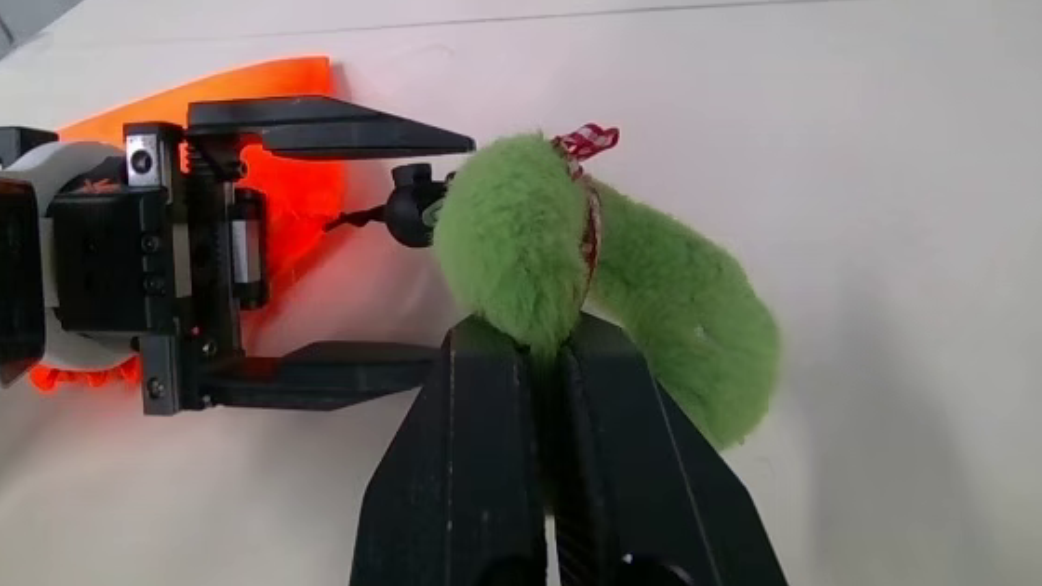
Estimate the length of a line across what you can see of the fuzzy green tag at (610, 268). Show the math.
Real size: about 5.6 cm
Endpoints: (459, 169), (777, 377)
Size in the image = sqrt((777 - 459)^2 + (377 - 169)^2) = 380 px
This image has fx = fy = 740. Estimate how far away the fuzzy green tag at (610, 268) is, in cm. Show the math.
Depth = focal length * real size / size in the image = 740 * 5.6 / 380 = 10.9 cm
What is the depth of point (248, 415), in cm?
23.1
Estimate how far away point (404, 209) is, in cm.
17.3
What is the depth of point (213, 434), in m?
0.23
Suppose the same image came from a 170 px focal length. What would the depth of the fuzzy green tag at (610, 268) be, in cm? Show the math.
Depth = focal length * real size / size in the image = 170 * 5.6 / 380 = 2.5 cm
